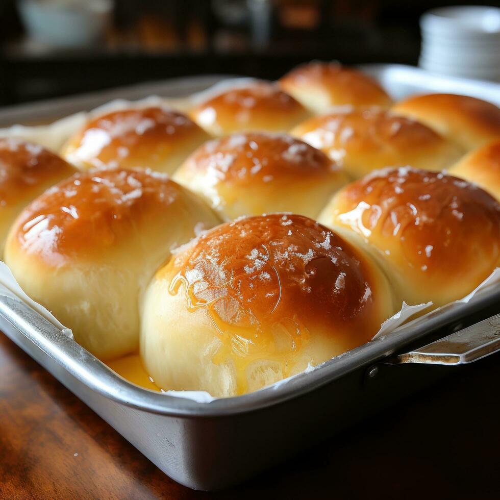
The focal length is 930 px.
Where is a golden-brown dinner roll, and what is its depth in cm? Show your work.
Position in the image: (259, 305)
Edges: (141, 338), (379, 271)
Size in pixels = √((379 − 141)² + (338 − 271)²) = 247 px
Physical size ≈ 7.6 cm
Depth = focal length × physical size ÷ size in pixels = 930 × 7.6 ÷ 247 = 28.6 cm
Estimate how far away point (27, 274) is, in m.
0.313
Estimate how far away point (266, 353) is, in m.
0.276
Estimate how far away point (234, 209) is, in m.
0.357
